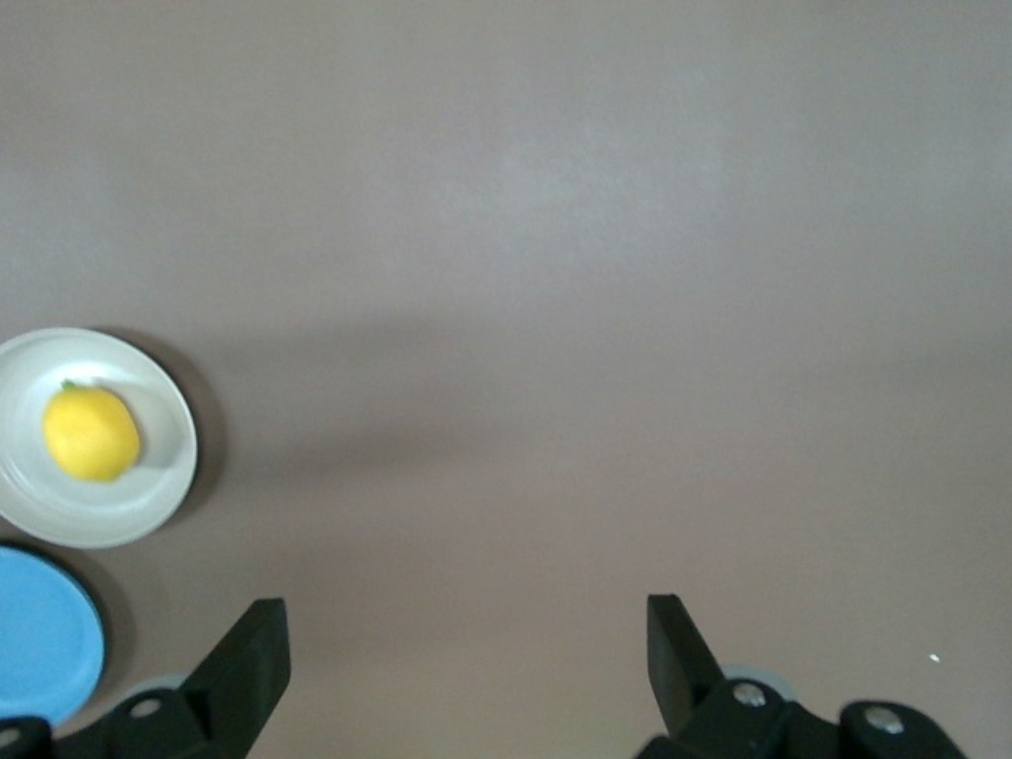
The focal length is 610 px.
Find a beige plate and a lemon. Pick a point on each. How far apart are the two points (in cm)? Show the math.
Beige plate: pixel (163, 475), depth: about 56.0 cm
Lemon: pixel (92, 430), depth: about 50.0 cm
Gap in the image plane: about 5.2 cm
Depth gap = 56.0 - 50.0 = 6.0 cm
Straight-line distance = sqrt(gap in the image plane^2 + depth gap^2) = sqrt(5.2^2 + 6.0^2) = 7.9 cm
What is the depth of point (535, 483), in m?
0.60
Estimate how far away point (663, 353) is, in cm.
57.9
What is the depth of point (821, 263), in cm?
57.0
